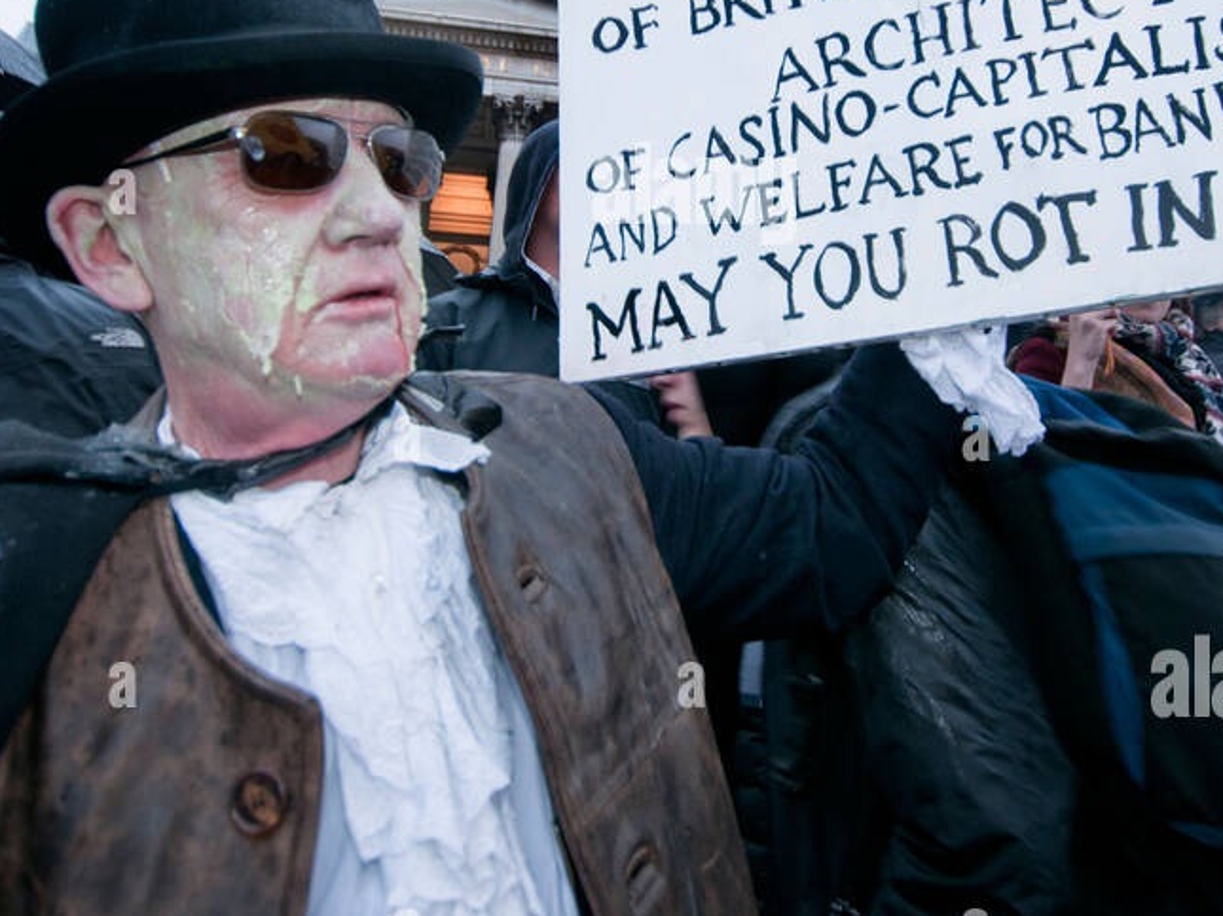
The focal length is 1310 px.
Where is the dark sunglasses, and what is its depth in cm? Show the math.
Position in the image: (317, 154)
Edges: (129, 160), (444, 162)
Size in the image = √((444 - 129)² + (162 - 160)²) = 315 px
True size ≈ 18.8 cm
Depth = focal length · true size / size in the image = 1310 · 18.8 / 315 = 78.2 cm
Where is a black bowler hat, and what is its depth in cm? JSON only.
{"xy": [200, 52], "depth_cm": 76.3}
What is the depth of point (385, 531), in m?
0.77
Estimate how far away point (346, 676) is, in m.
0.72
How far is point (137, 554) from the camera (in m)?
0.70
